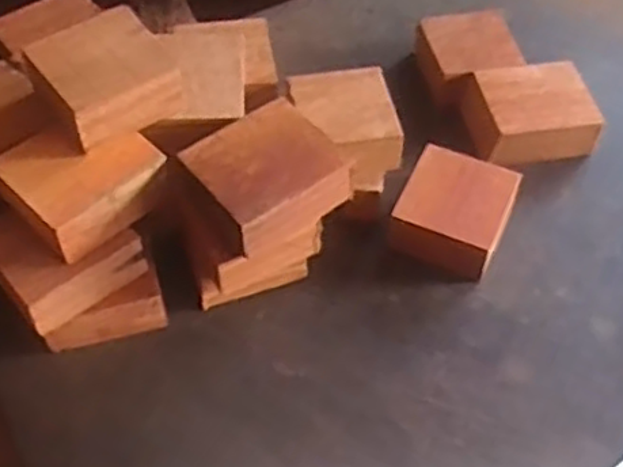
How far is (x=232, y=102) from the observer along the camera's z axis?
1.383ft

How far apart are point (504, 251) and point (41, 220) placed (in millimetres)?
241

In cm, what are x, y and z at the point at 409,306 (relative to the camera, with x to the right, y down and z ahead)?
(5.1, 3.8, 44.4)

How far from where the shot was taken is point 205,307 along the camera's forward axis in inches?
17.28

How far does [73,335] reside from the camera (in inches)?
16.38

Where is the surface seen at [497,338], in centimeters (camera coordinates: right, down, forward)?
(9.5, 5.4, 43.0)

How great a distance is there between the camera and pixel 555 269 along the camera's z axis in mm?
451

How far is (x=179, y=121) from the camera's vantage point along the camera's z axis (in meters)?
0.408

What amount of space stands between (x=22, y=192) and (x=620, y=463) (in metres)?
0.302

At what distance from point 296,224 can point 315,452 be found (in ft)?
0.347

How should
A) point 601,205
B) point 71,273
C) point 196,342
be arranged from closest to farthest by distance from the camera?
point 71,273, point 196,342, point 601,205

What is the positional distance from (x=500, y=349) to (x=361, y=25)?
10.24 inches

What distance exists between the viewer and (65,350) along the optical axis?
1.392 ft

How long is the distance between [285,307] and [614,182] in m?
0.209

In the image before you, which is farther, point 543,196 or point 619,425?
point 543,196

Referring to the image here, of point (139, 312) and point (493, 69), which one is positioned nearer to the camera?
point (139, 312)

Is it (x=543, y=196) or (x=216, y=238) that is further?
(x=543, y=196)

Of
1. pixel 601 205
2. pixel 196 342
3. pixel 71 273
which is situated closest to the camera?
pixel 71 273

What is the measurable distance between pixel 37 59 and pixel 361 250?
0.195m

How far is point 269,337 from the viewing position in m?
0.434

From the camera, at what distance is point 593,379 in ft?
1.369

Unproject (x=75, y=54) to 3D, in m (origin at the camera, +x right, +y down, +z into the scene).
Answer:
(-0.110, -0.083, 0.392)

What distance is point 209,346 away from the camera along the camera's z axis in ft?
1.412
